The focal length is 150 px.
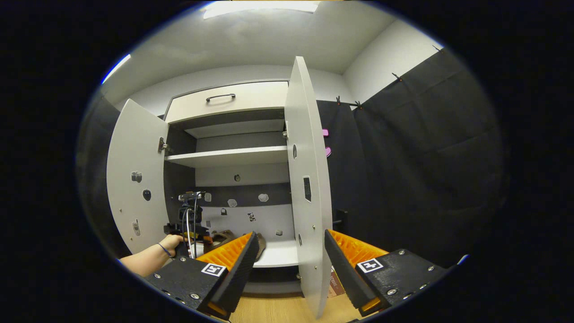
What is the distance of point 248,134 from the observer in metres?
0.76

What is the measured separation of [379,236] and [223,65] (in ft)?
10.51

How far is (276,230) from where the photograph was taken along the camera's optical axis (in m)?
0.68

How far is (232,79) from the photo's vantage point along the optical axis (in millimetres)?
1660

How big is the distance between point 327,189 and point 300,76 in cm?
22.8

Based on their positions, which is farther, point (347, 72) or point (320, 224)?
point (347, 72)

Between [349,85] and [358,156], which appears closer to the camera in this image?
[358,156]

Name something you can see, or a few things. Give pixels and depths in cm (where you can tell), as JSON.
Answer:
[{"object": "drawer", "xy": [224, 105], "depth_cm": 48.3}, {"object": "wooden floor", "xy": [269, 309]}]

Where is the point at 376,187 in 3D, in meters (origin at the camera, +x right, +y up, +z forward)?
(0.660, -0.188, 0.908)

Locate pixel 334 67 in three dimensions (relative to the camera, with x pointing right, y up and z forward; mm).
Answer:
(840, 1992, 1934)

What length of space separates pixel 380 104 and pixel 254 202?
4.055ft

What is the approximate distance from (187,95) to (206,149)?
0.37m

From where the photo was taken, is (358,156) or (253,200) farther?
(358,156)

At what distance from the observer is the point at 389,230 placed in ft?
2.37

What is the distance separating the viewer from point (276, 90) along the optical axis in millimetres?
528

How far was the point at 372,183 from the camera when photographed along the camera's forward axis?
0.94 metres

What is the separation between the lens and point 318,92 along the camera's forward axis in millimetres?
1794

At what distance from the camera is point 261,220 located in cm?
68.4
